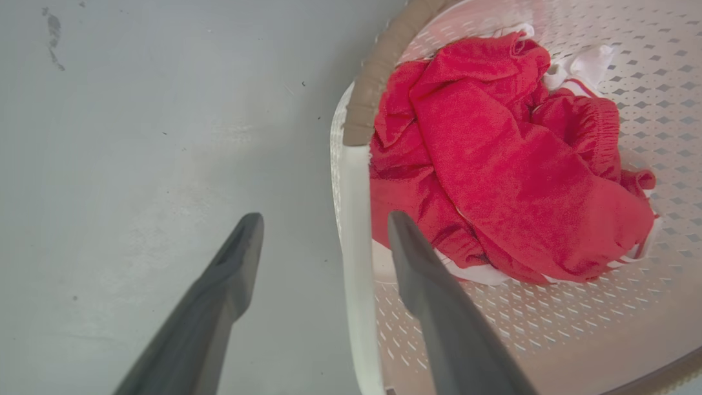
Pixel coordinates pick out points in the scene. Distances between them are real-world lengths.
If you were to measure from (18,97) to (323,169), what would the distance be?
0.232 metres

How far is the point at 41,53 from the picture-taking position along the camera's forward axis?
0.204 meters

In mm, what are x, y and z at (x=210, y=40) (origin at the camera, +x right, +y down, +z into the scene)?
(-105, -118, 230)

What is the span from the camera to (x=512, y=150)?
25.9 cm

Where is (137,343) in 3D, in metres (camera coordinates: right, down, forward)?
(-0.191, 0.131, 0.265)

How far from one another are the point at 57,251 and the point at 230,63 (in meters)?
0.204

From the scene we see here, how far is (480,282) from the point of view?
11.92 inches

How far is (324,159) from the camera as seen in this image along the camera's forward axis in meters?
0.270

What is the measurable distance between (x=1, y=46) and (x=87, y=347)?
0.806ft

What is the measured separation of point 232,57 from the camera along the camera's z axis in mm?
237

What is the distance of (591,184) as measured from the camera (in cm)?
23.8

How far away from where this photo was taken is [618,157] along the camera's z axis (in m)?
0.265

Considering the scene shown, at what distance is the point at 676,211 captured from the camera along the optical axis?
0.895 feet

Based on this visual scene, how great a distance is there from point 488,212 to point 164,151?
264 millimetres

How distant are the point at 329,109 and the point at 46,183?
22.7 centimetres

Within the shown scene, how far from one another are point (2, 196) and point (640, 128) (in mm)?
528

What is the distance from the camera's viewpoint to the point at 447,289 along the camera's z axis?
7.3 cm

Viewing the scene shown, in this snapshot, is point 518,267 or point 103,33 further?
point 518,267

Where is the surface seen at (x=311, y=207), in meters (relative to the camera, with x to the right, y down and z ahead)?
(-0.035, 0.009, 0.277)
